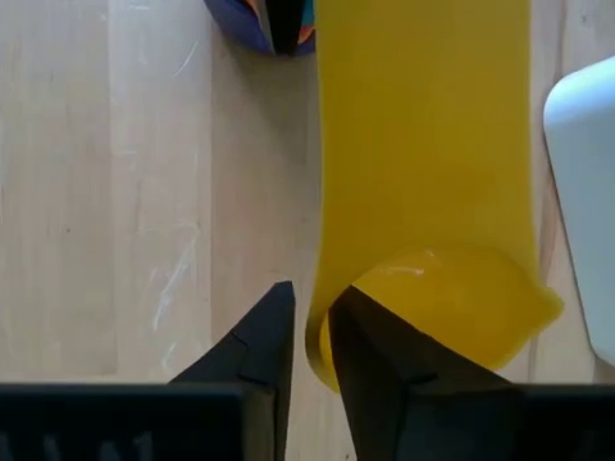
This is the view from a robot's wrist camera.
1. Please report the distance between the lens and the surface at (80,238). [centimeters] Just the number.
18.8
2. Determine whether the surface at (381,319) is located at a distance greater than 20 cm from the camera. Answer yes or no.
No
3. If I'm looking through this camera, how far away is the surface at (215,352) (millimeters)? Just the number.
67
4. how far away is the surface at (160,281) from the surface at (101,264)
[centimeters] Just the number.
2.9
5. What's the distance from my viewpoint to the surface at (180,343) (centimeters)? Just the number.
20.4
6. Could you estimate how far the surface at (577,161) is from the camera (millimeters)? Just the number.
227
